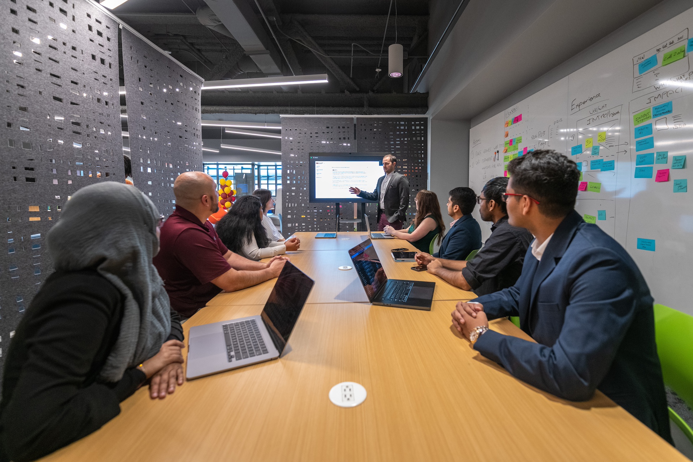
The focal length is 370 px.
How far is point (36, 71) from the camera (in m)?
1.566
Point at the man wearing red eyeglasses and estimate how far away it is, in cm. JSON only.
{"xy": [571, 302], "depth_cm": 87.4}
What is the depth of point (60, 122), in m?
1.675
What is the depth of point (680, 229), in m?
1.601
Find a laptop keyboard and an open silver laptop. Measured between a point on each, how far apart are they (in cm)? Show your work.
Laptop keyboard: pixel (243, 340), depth ≈ 106.2 cm
Open silver laptop: pixel (249, 330), depth ≈ 112.4 cm
Difference in the image plane ≈ 1.3 cm
Depth difference = 112.4 − 106.2 = 6.2 cm
Straight-line distance = √(difference in the image plane² + depth difference²) = √(1.3² + 6.2²) = 6.3 cm
